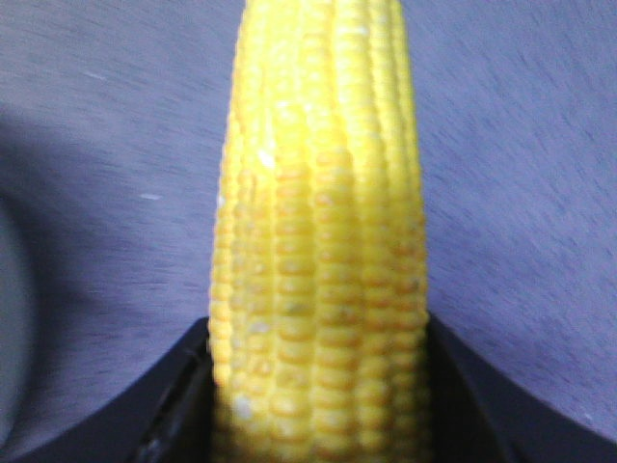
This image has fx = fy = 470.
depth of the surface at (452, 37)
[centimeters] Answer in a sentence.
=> I'd say 35.0 centimeters.
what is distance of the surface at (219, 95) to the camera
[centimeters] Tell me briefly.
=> Approximately 32.8 centimeters.
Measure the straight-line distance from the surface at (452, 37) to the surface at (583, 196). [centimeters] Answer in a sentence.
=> It comes to 14.5 centimeters.
